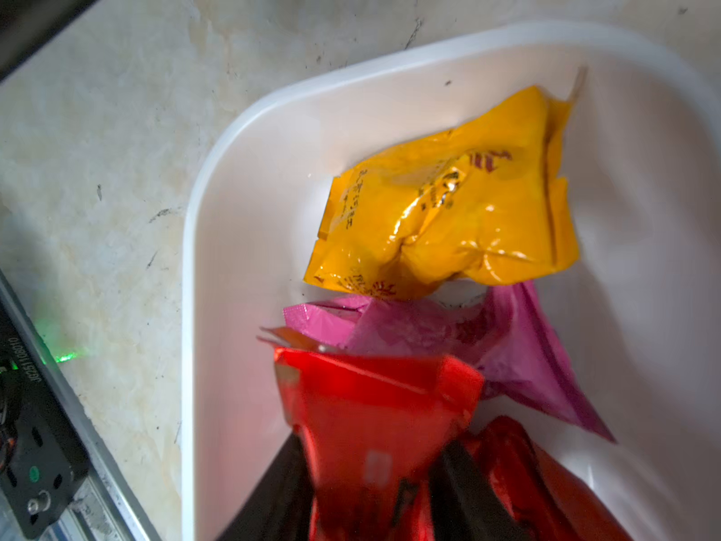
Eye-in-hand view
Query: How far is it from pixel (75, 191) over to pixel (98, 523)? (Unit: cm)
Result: 22 centimeters
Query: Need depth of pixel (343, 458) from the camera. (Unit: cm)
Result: 7 centimeters
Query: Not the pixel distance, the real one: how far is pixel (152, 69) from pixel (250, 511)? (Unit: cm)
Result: 26 centimeters
